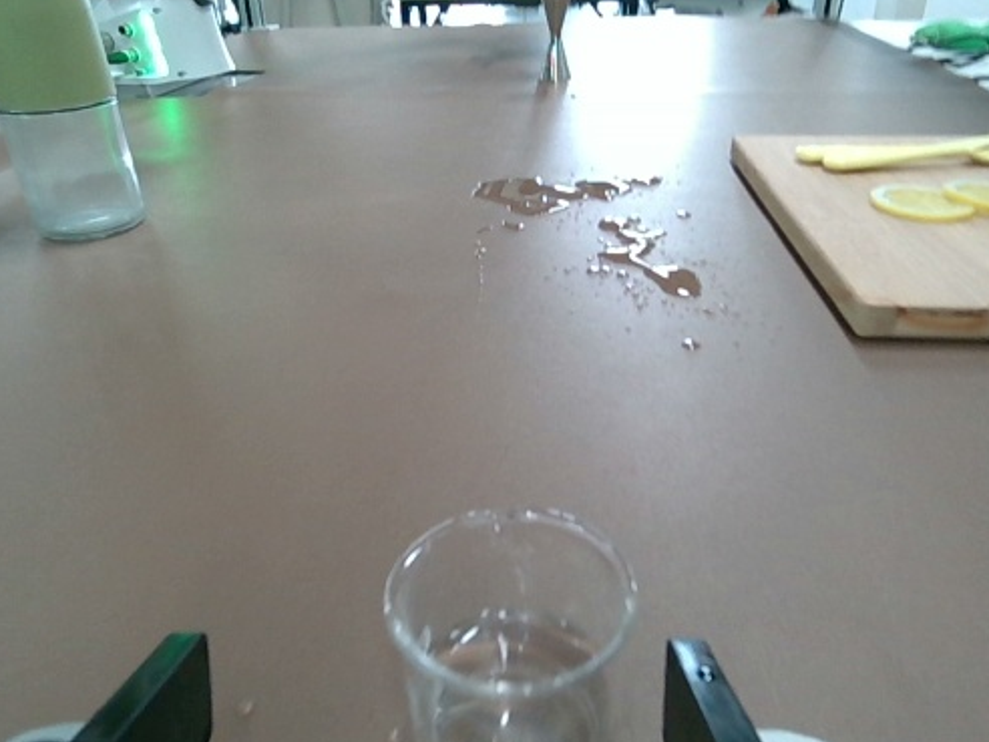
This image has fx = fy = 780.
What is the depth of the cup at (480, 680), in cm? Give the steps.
Real size ≈ 5.1 cm
Opposite edges: (405, 680), (606, 680)
Size in the image = 606 - 405 = 201 px
Distance = focal length * real size / size in the image = 780 * 5.1 / 201 = 19.8 cm
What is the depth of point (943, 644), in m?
0.21
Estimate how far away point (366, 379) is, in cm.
33.9
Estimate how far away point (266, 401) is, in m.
0.33
